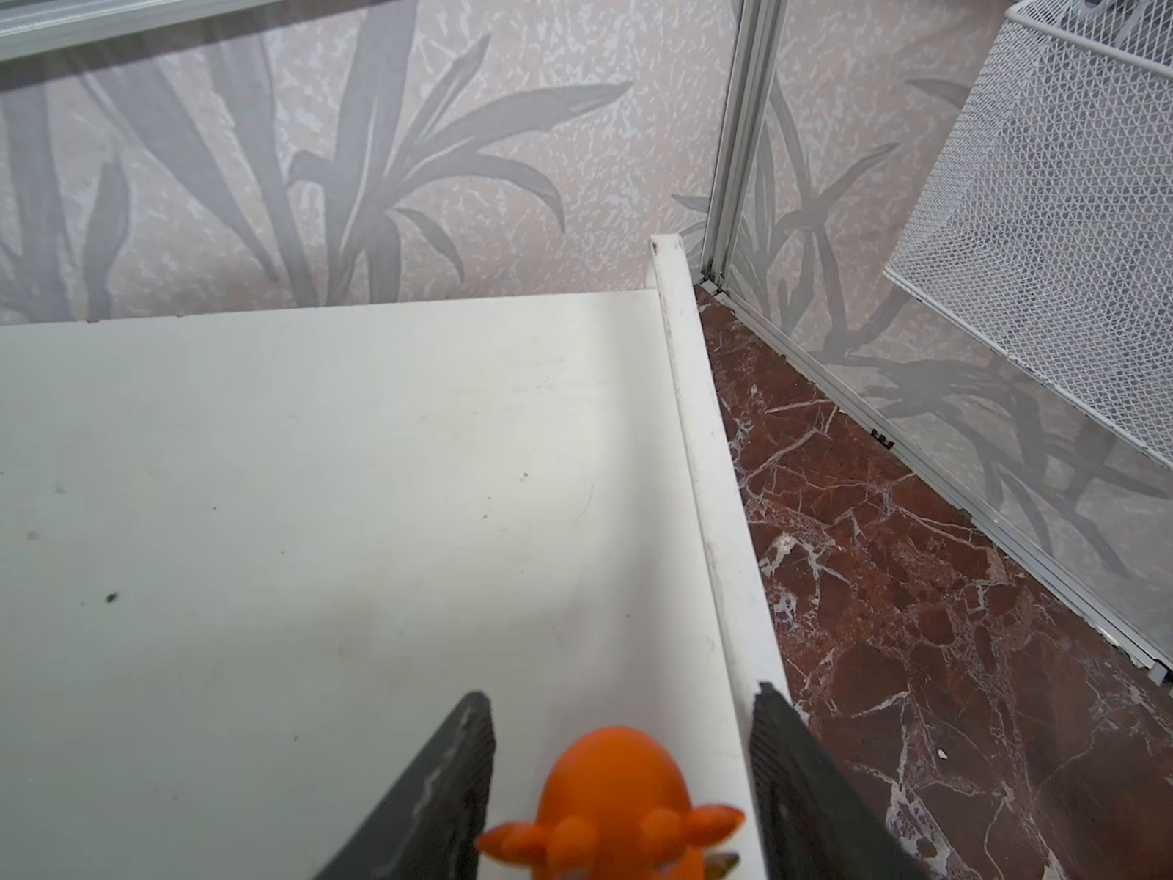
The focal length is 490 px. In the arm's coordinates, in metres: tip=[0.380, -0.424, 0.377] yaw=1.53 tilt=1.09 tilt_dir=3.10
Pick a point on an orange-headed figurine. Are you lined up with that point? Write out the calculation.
Orange-headed figurine: pixel (618, 826)
Spot straight below the gripper: (618, 723)
Offset right in the picture ≈ 0.000 m
Offset up in the picture ≈ -0.015 m
Picture right, in the arm's axes = (cos(yaw), sin(yaw)) = (cos(1.53), sin(1.53)) = (0.041, 0.999)
Picture up, in the arm's axes = (-sin(yaw), cos(yaw)) = (-0.999, 0.041)
Move = offset right × picture right + offset up × picture up = 0.000 × (0.041, 0.999) + (-0.015) × (-0.999, 0.041) = (0.015, -0.001) m
Goal = tip + move = (0.380, -0.424) + (0.015, -0.001) = (0.395, -0.425) m
Distance to move = √(0.015² + (-0.001)²) = 0.015 m
Lined up (within 0.02 m)? 0.015 < 0.02, so yes
